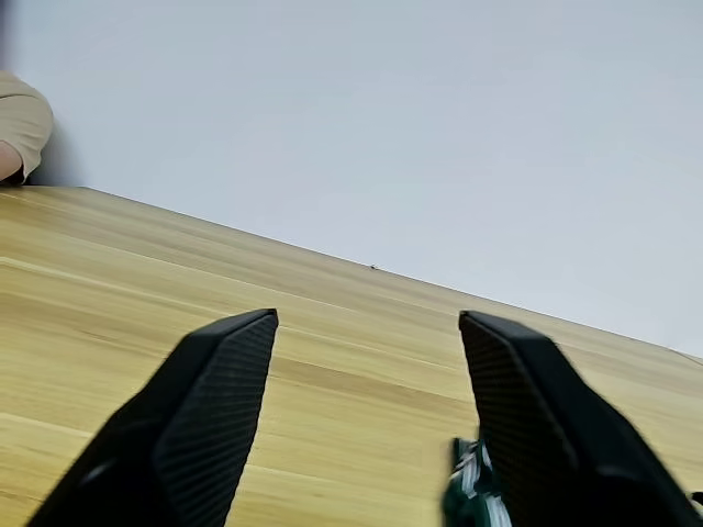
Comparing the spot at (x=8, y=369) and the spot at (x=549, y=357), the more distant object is the spot at (x=8, y=369).
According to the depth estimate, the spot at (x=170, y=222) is 66.7 cm from the camera.
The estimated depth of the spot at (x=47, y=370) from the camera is 23.1 cm.
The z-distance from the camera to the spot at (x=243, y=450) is 7.9 cm.
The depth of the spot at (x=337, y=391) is 31.1 cm.
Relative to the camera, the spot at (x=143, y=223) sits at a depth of 60.5 cm.
